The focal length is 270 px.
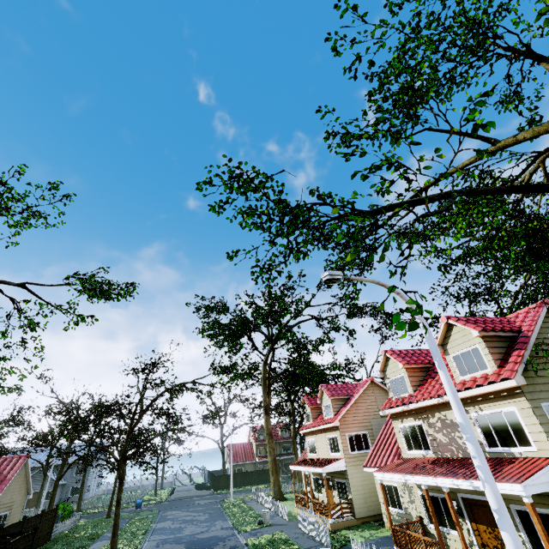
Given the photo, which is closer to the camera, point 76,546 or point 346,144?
point 346,144

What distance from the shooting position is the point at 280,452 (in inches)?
2216

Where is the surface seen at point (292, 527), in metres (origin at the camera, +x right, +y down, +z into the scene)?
(1.37, 18.87, 20.44)

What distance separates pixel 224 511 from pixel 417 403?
27.7 metres

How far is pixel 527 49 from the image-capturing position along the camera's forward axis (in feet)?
32.1

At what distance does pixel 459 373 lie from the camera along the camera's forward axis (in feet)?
40.4

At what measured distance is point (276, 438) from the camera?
5744cm

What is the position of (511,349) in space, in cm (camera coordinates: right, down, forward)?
(978, 310, 1132)

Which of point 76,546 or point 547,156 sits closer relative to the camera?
point 547,156

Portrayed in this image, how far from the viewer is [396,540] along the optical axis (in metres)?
13.0

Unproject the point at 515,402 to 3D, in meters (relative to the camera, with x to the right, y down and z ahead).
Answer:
(8.87, 4.73, 10.12)

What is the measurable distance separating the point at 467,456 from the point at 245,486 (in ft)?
152

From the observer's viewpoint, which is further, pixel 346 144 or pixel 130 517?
pixel 130 517

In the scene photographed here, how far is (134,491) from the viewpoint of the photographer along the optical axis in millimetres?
59500

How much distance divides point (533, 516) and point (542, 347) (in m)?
5.50

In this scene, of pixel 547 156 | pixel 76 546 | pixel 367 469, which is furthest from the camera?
pixel 76 546

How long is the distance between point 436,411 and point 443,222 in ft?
30.2

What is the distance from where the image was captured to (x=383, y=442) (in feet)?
63.4

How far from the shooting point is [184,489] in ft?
181

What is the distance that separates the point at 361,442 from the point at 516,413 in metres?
14.7

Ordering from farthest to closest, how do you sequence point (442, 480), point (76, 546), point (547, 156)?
point (76, 546) > point (547, 156) > point (442, 480)

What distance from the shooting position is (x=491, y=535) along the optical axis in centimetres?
1071

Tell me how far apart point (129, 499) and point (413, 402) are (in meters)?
50.3
